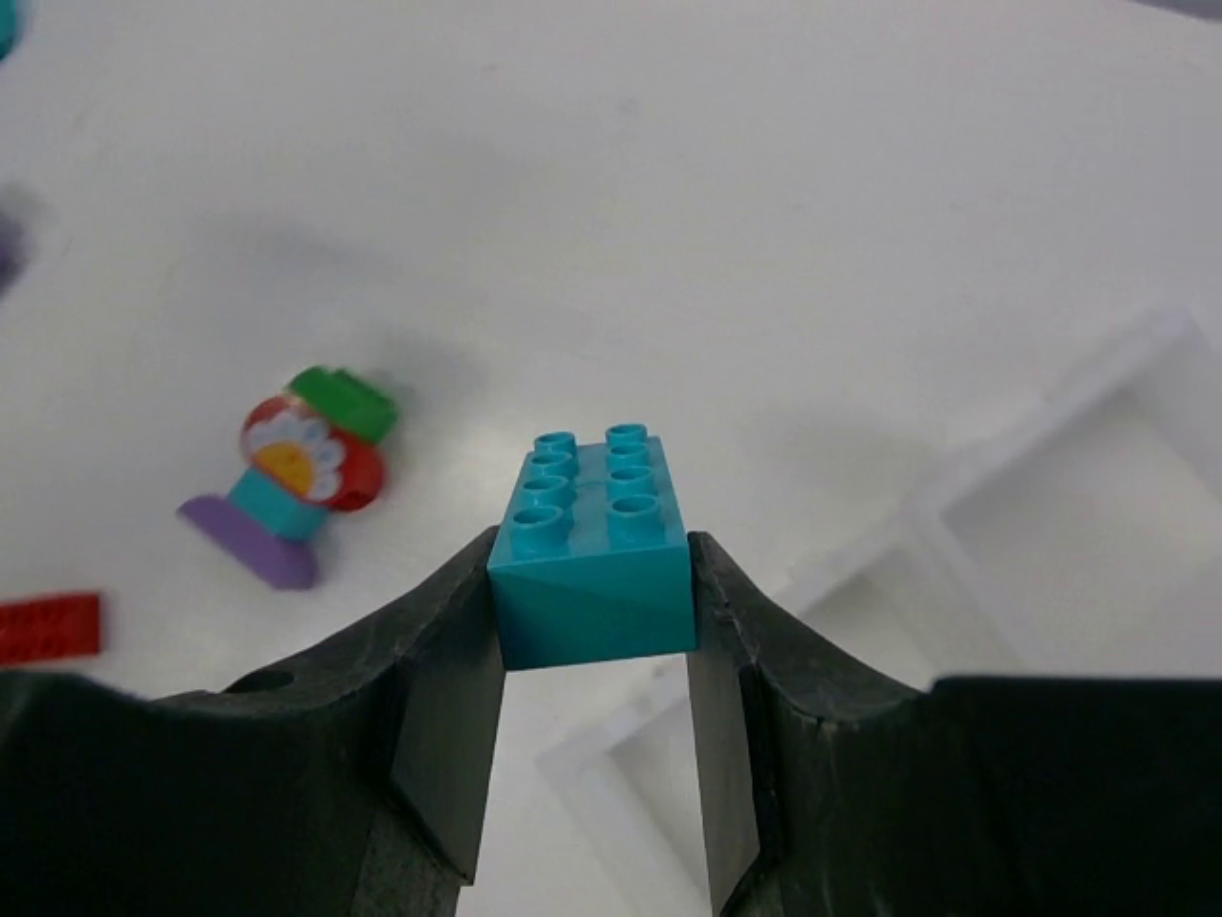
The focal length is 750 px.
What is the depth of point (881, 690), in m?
0.07
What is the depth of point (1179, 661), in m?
0.33
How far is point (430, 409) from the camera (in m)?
0.38
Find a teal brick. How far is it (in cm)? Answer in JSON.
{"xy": [592, 558], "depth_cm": 12.0}
